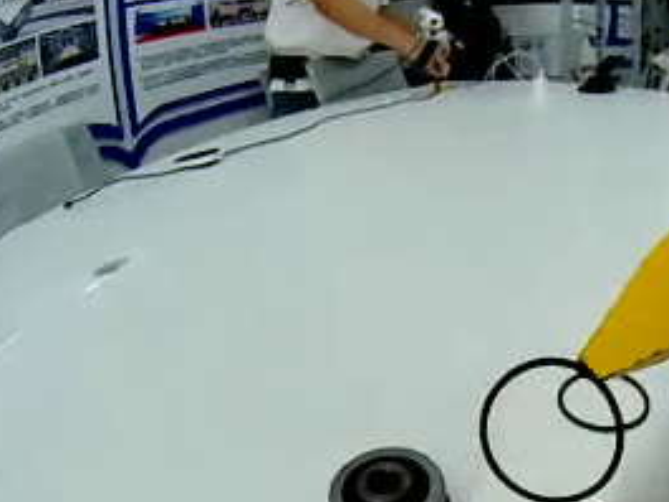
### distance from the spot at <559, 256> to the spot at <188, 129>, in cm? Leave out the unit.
240.4

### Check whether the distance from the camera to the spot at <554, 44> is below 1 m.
no

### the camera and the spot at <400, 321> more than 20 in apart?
no

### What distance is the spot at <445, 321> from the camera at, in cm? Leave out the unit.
30.2

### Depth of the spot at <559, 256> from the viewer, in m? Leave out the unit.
0.361

